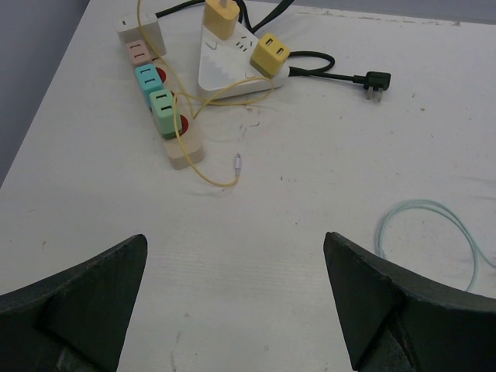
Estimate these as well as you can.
The width of the plug is 41 mm.
Measured from the camera, the black plug is 430 mm away.
From the plug at pixel (271, 53) to the socket at pixel (225, 66) it is 69 mm.
